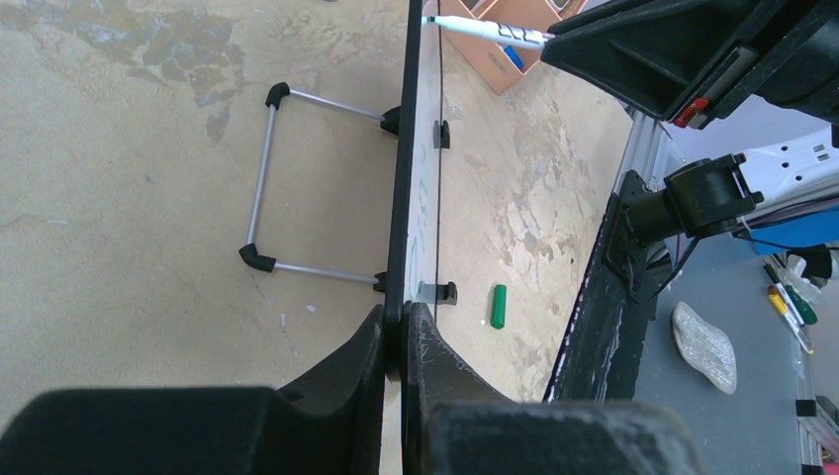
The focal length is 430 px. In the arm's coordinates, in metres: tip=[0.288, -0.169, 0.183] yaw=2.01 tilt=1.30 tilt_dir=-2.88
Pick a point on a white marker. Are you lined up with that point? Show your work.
White marker: at (502, 34)
Where the gripper would land if it went straight down: (278, 369)
Error right in the picture ≈ 0.059 m
Error up in the picture ≈ 0.171 m
Picture right, in the arm's axes = (cos(yaw), sin(yaw)) = (cos(2.01), sin(2.01)) = (-0.425, 0.905)
Picture up, in the arm's axes = (-sin(yaw), cos(yaw)) = (-0.905, -0.425)
Move = error right · picture right + error up · picture up = 0.059 · (-0.425, 0.905) + 0.171 · (-0.905, -0.425) = (-0.180, -0.019) m
Goal = tip + move = (0.288, -0.169) + (-0.180, -0.019) = (0.108, -0.188) m
Distance to move = √((-0.180)² + (-0.019)²) = 0.181 m
Lined up (within 0.02 m)? 0.181 ≥ 0.02, so no
